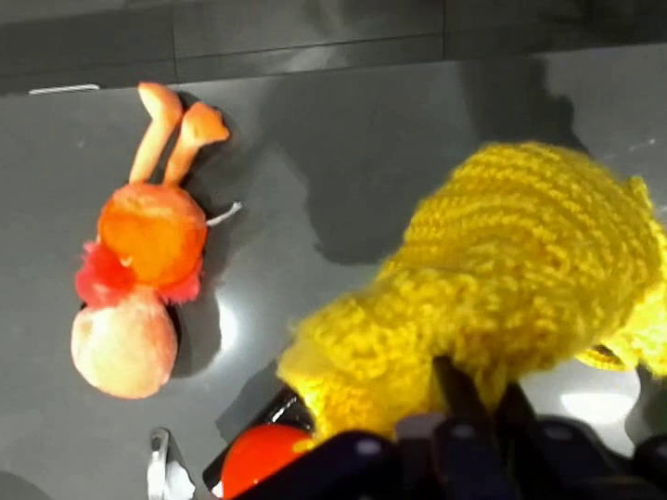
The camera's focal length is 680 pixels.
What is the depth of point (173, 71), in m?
1.49
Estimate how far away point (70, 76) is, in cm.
157.9
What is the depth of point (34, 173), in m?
0.58
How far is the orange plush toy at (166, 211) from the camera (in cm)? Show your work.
Real size ≈ 22.6 cm
Endpoints: (105, 393), (203, 104)
Apparent size = √((203 - 105)² + (393 - 104)²) = 305 px
Distance from the camera = focal length × real size / apparent size = 680 × 22.6 / 305 = 50.4 cm
